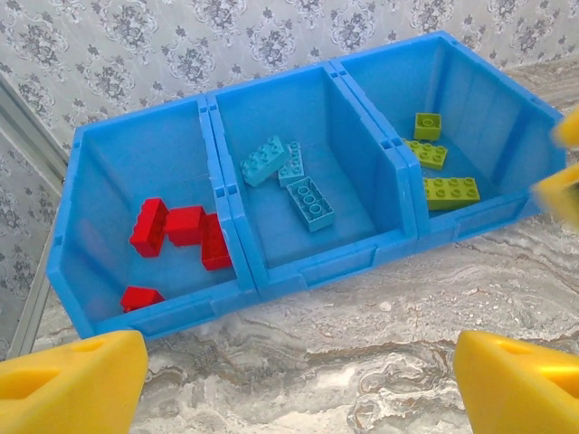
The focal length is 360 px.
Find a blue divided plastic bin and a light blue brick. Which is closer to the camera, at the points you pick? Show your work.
Blue divided plastic bin: at (154, 153), depth ≈ 43.6 cm
Light blue brick: at (317, 212), depth ≈ 39.1 cm
Depths: 39.1 < 43.6
Closer to the camera: light blue brick
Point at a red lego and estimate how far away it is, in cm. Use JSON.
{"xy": [215, 258], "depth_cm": 37.5}
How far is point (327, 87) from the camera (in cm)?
41.8
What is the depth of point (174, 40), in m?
0.47
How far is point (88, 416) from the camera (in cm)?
7.0
